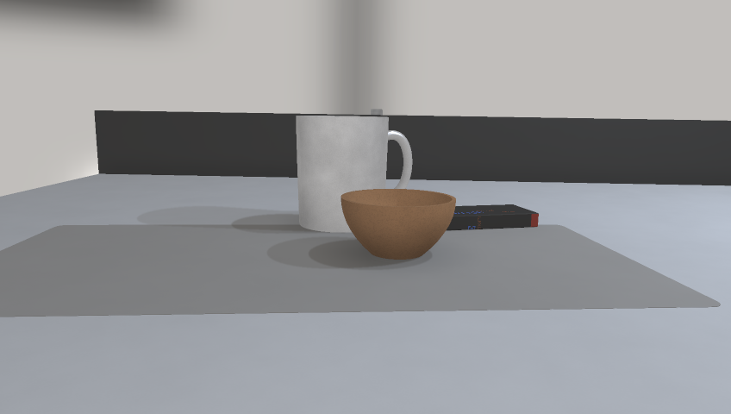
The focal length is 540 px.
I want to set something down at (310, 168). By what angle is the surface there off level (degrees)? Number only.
88
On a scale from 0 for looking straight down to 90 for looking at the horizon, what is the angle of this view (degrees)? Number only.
80
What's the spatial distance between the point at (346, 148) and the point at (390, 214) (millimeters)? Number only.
127
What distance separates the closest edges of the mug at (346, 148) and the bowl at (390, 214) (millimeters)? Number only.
33
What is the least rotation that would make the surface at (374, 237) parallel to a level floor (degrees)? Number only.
59
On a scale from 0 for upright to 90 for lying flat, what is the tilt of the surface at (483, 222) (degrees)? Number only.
0
